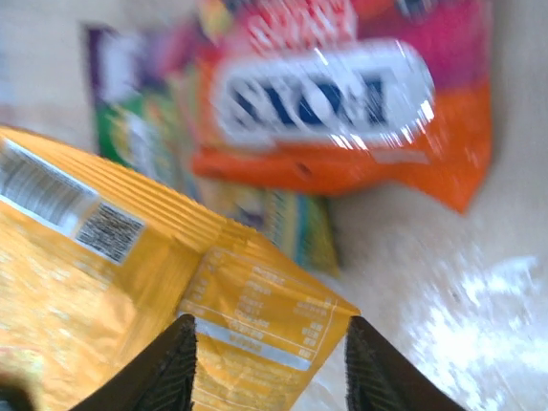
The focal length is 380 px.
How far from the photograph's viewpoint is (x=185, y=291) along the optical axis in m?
0.12

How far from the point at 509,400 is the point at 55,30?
544 millimetres

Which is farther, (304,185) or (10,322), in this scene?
(304,185)

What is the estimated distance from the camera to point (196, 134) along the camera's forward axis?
19.8 centimetres

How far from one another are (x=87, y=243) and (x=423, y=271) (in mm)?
131

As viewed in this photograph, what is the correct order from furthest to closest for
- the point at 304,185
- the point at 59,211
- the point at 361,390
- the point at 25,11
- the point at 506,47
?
the point at 25,11 > the point at 304,185 > the point at 506,47 > the point at 59,211 > the point at 361,390

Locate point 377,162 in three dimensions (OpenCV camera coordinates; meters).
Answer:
(0.041, -0.017, 0.149)

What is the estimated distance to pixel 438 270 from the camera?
0.16 metres

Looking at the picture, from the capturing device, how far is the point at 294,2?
0.14 meters

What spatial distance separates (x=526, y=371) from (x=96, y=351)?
152 mm

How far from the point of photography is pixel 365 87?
0.14m

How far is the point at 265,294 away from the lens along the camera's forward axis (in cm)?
11.8

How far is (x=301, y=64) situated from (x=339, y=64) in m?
0.02

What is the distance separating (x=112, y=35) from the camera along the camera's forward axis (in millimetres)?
292

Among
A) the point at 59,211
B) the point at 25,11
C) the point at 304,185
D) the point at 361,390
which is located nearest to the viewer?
the point at 361,390

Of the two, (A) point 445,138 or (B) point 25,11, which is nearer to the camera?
(A) point 445,138

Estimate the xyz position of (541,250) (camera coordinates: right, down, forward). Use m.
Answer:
(0.092, 0.016, 0.130)

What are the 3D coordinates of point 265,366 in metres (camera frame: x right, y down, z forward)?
(-0.003, 0.053, 0.124)

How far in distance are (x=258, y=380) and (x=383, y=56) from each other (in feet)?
0.39

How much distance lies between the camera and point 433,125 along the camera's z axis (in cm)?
13.0

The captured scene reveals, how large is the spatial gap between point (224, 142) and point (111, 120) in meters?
0.12

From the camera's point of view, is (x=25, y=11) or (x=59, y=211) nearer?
(x=59, y=211)

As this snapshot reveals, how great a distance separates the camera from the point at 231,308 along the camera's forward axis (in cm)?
11.9
